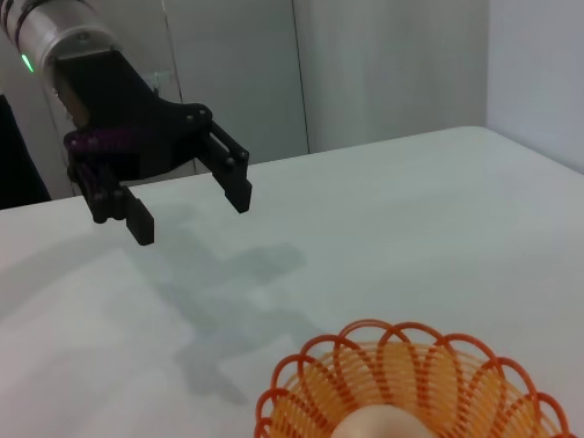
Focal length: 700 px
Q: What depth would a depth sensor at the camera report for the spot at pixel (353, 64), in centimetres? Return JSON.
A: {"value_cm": 137.8}
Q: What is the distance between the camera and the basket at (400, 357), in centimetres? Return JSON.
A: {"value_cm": 37.8}
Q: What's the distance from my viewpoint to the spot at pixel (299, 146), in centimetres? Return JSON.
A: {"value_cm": 182.9}
